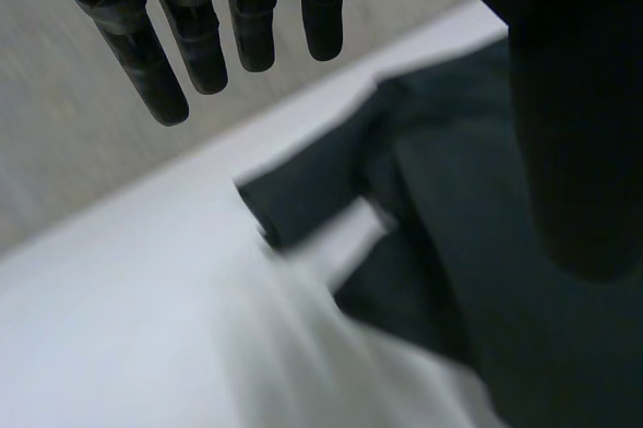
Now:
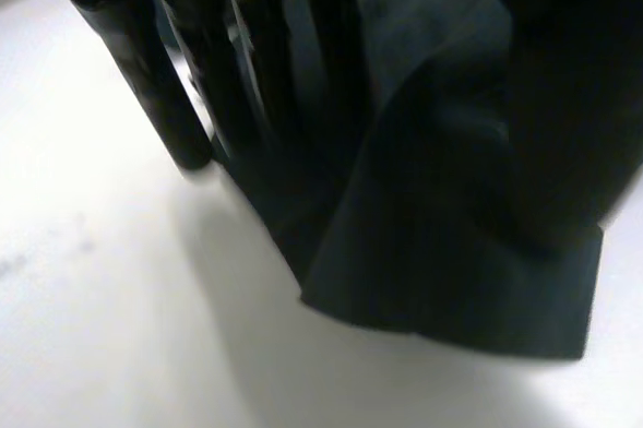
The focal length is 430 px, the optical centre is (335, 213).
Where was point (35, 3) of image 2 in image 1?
[147, 190]
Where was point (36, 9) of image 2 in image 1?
[149, 195]
